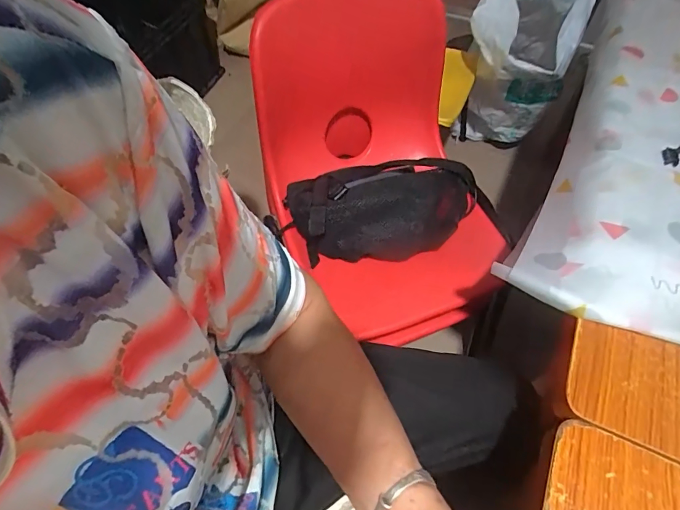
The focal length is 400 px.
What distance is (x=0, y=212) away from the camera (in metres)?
0.138

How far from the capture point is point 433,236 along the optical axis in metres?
0.624

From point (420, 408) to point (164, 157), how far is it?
373mm

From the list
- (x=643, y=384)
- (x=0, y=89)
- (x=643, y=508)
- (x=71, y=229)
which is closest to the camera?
(x=0, y=89)

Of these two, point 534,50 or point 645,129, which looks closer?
point 645,129

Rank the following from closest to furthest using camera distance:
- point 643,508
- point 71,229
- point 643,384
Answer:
point 71,229
point 643,508
point 643,384

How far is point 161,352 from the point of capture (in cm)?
20.5

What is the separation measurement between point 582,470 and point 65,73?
399 mm

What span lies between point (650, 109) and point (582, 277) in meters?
0.326

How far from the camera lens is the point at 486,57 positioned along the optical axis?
0.911 metres

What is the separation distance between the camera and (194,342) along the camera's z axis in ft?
0.715

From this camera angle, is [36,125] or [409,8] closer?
[36,125]

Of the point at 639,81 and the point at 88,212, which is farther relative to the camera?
the point at 639,81

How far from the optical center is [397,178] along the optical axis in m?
0.621

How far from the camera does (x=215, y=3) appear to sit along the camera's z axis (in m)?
1.312

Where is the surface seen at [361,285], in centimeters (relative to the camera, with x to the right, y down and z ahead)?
(3.4, 4.7, 62.3)

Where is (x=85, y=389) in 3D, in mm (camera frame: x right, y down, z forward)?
(-118, 62, 185)

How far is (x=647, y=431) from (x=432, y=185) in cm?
39.7

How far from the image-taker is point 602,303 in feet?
1.221

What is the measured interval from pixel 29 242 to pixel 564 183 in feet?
1.819

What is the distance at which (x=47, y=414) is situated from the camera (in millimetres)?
179

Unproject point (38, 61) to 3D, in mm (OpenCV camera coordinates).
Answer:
(-105, -67, 139)

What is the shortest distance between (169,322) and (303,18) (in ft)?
1.995
